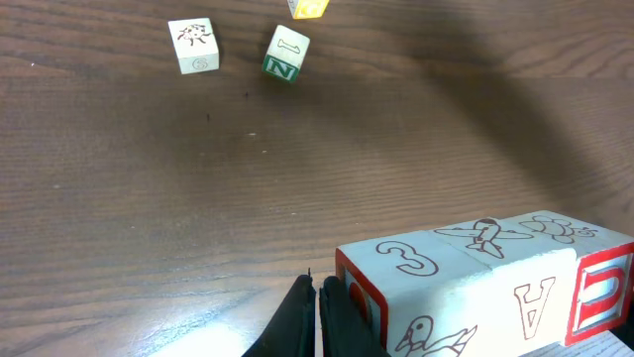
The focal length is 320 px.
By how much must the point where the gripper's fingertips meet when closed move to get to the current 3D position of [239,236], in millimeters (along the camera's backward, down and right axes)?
(-164, 12, -64)

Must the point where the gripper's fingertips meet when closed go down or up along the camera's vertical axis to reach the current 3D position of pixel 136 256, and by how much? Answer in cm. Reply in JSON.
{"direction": "down", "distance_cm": 2.3}

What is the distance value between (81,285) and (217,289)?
3.59 inches

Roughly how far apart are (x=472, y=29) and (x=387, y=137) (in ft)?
0.599

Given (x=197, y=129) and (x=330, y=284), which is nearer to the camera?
(x=330, y=284)

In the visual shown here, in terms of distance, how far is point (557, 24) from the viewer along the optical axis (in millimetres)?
420

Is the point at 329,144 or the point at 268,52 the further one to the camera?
the point at 329,144

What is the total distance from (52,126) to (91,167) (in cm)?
3.9

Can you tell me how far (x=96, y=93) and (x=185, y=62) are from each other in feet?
0.232

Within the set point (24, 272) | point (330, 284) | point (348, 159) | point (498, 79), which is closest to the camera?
point (330, 284)

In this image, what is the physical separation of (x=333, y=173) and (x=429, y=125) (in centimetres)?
12.0

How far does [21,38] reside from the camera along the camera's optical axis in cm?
23.2

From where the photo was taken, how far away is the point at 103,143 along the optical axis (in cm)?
23.9

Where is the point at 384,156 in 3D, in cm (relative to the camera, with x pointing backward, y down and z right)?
(-31.1, -2.2, 6.2)

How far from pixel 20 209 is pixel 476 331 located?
281 mm

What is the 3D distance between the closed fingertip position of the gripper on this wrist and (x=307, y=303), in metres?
0.020

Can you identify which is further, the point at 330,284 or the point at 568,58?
the point at 568,58

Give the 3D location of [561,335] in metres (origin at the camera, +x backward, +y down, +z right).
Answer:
(-0.098, 0.048, 0.074)

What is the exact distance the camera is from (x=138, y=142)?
246 millimetres

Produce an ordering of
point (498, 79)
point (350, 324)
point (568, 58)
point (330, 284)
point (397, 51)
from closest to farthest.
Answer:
1. point (350, 324)
2. point (330, 284)
3. point (397, 51)
4. point (498, 79)
5. point (568, 58)

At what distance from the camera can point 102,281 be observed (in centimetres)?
22.6

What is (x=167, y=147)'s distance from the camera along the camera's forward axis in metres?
0.252

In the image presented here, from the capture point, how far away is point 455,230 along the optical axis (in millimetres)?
108

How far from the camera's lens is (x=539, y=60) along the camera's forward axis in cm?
39.8

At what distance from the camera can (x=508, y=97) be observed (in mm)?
373

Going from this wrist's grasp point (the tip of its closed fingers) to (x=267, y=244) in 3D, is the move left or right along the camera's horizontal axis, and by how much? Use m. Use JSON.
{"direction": "left", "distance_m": 0.042}

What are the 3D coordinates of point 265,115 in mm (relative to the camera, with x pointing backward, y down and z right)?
(-280, -55, -47)
